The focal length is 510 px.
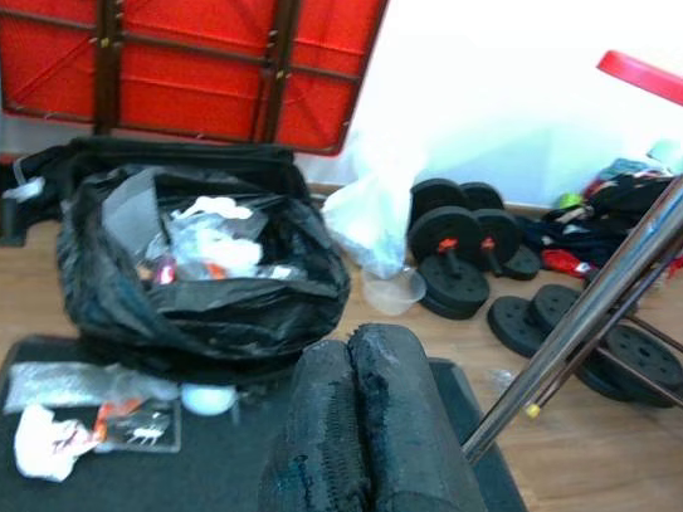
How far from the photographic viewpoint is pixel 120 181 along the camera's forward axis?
2.951ft

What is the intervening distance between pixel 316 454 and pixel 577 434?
1.15 m

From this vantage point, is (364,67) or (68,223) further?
(364,67)

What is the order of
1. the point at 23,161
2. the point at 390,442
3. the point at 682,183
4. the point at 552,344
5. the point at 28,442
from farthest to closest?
the point at 23,161
the point at 28,442
the point at 552,344
the point at 682,183
the point at 390,442

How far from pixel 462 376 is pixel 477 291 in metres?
0.24

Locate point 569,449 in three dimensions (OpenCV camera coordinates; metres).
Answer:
(0.452, 0.385, 1.016)

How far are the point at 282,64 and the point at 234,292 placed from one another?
0.57 m

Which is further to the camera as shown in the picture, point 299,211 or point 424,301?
point 424,301

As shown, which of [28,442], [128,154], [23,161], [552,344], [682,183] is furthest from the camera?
[23,161]

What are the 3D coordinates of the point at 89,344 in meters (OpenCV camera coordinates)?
(-0.427, 0.150, 0.845)

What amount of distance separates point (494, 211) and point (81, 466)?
107.8 cm

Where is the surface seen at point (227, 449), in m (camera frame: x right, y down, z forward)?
(-0.183, 0.310, 0.801)

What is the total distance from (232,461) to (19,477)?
29.5 cm

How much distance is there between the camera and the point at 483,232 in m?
1.31

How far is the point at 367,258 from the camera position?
4.115ft

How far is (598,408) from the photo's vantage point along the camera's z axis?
3.735ft

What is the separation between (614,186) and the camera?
163.1 centimetres

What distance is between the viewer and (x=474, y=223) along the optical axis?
1287 mm

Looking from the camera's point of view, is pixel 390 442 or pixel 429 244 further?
pixel 429 244

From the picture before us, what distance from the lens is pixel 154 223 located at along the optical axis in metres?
0.91

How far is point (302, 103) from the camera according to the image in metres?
1.22

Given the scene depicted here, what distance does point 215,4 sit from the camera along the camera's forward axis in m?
1.04

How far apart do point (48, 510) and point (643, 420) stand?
3.848 feet
